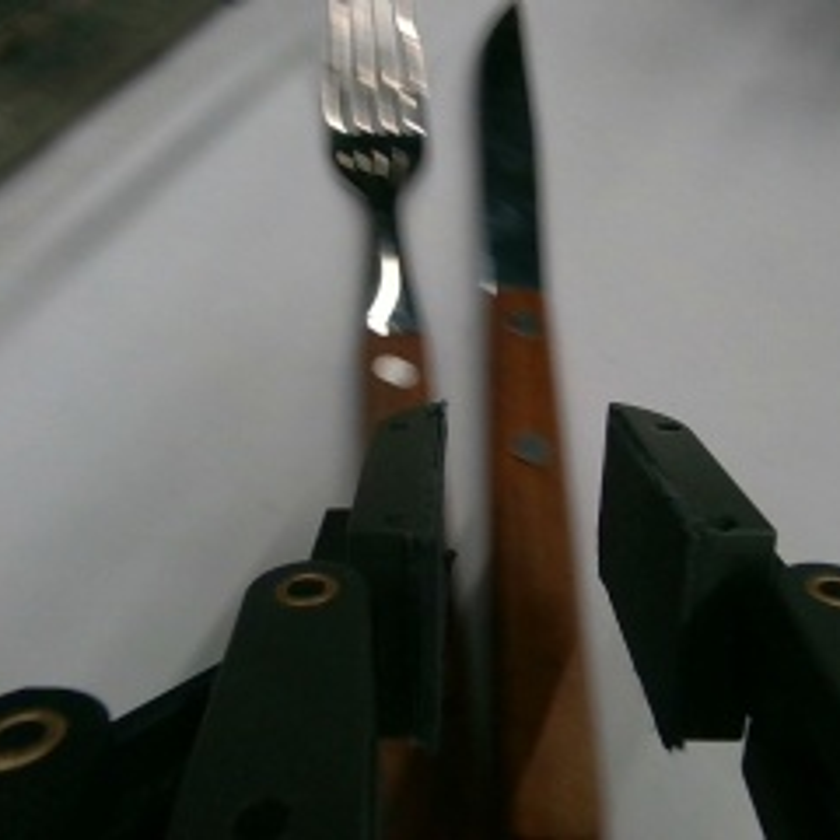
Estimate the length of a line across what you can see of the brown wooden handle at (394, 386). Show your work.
Actual size ≈ 1.2 cm
Edges: (365, 386), (428, 386)
Size in the image = 428 − 365 = 63 px
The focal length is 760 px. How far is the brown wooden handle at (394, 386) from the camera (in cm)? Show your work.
Distance = focal length × actual size ÷ size in the image = 760 × 1.2 ÷ 63 = 14.5 cm
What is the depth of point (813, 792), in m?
0.061
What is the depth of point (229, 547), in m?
0.130
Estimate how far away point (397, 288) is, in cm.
15.7
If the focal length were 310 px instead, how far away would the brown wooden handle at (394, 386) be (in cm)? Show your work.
Distance = focal length × actual size ÷ size in the image = 310 × 1.2 ÷ 63 = 5.9 cm
